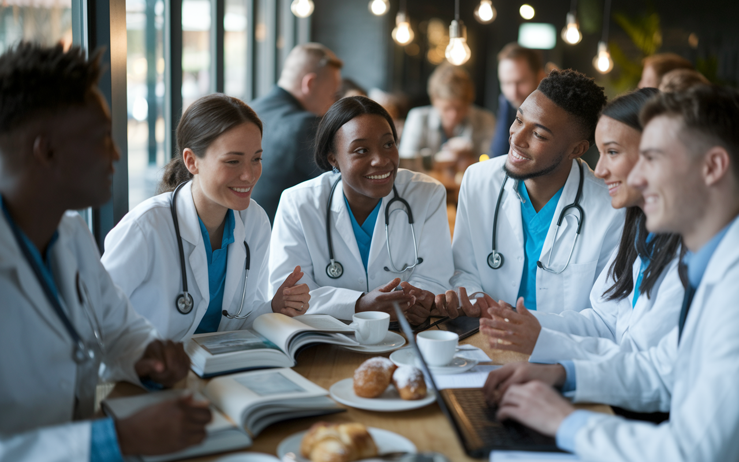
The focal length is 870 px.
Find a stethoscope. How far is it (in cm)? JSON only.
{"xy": [185, 296], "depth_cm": 202.4}
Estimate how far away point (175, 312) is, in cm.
203.0
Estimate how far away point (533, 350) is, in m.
1.83
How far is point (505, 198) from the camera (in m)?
2.52
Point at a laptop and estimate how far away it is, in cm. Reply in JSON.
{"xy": [478, 414], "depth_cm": 157.5}
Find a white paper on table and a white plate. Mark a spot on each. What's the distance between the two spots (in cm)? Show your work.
White paper on table: at (464, 377), depth ≈ 174.3 cm
White plate: at (379, 401), depth ≈ 162.0 cm
Difference across the image ≈ 17.3 cm
Depth difference = 174.3 - 162.0 = 12.3 cm
Total distance = √(difference across the image² + depth difference²) = √(17.3² + 12.3²) = 21.2 cm
